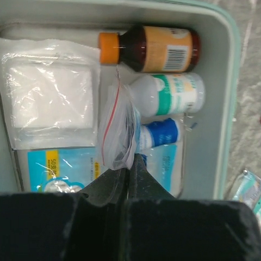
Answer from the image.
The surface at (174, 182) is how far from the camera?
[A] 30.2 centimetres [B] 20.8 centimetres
A
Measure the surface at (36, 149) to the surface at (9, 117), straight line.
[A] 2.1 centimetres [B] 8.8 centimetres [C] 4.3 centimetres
C
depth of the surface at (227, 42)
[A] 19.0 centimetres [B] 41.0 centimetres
A
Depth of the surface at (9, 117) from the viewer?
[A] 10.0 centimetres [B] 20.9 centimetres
B
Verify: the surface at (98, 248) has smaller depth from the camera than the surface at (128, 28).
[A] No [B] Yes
B
